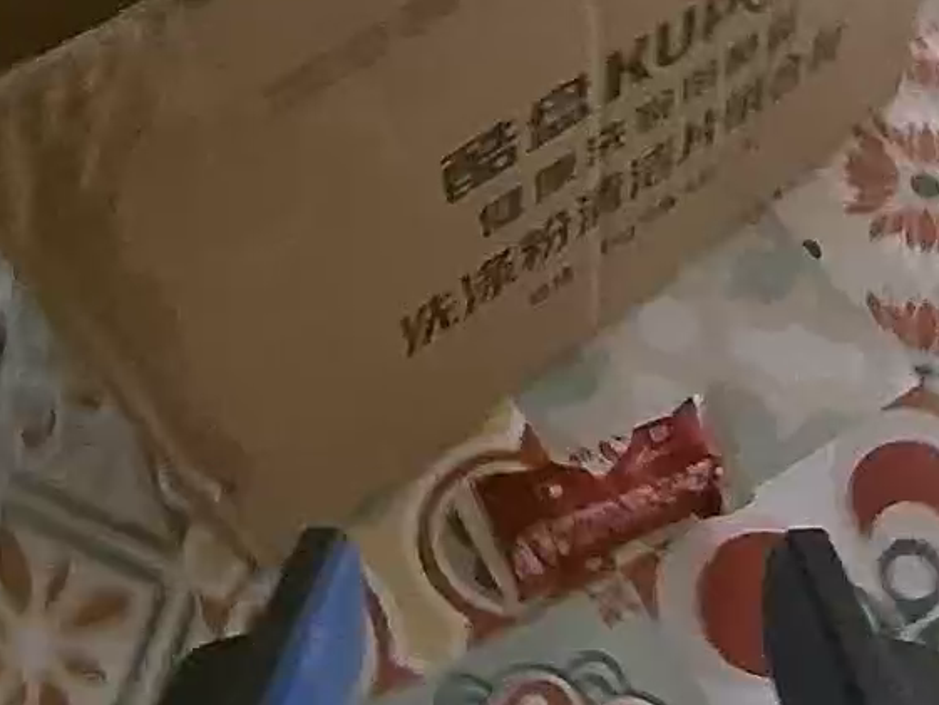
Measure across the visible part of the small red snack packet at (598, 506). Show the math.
True size ≈ 5.2 cm
Opposite edges: (496, 544), (720, 463)
Apparent size = √((720 - 496)² + (544 - 463)²) = 238 px
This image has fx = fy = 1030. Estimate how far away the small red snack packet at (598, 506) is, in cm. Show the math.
Depth = focal length · true size / apparent size = 1030 · 5.2 / 238 = 22.5 cm
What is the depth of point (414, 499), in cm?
24.1
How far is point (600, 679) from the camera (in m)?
0.213
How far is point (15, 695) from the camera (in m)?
0.212
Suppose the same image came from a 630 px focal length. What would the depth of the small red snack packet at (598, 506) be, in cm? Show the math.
Depth = focal length · true size / apparent size = 630 · 5.2 / 238 = 13.8 cm
